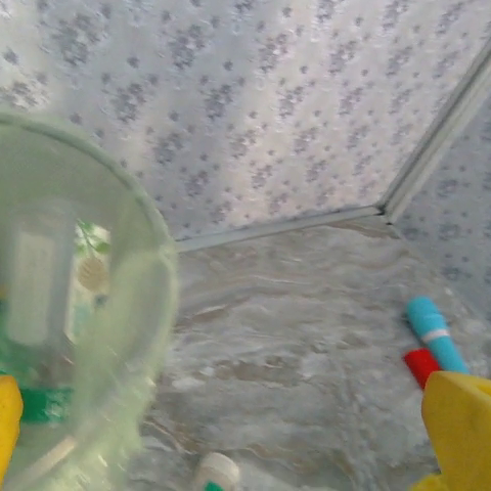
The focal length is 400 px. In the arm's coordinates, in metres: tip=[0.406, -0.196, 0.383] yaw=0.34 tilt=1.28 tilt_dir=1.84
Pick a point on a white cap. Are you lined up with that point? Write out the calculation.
White cap: pixel (216, 470)
Where the gripper would land if it went straight down: below the image
Offset right in the image ≈ 0.077 m
Offset up in the image ≈ 0.091 m
Image right, in the arm's axes = (cos(yaw), sin(yaw)) = (cos(0.34), sin(0.34)) = (0.943, 0.333)
Image up, in the arm's axes = (-sin(yaw), cos(yaw)) = (-0.333, 0.943)
Move = offset right × image right + offset up × image up = 0.077 × (0.943, 0.333) + 0.091 × (-0.333, 0.943) = (0.042, 0.111) m
Goal = tip + move = (0.406, -0.196) + (0.042, 0.111) = (0.448, -0.085) m
Distance to move = √(0.042² + 0.111²) = 0.119 m
Lined up (within 0.02 m)? 0.119 ≥ 0.02, so no
